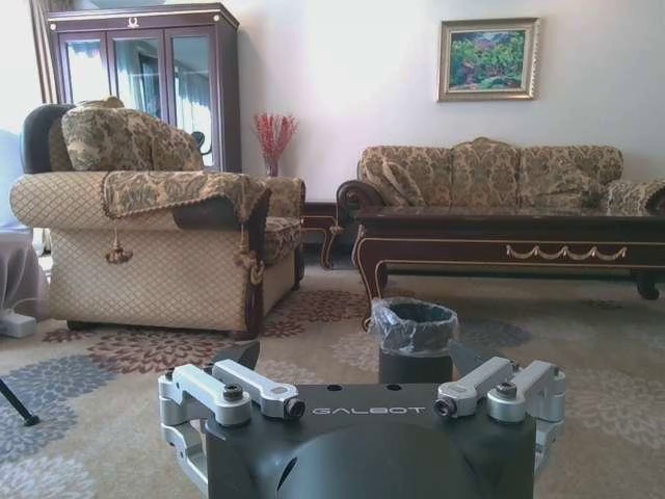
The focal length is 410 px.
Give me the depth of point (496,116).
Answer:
3.3 metres
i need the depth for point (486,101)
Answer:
3.3 metres
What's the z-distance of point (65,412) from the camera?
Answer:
1.1 metres
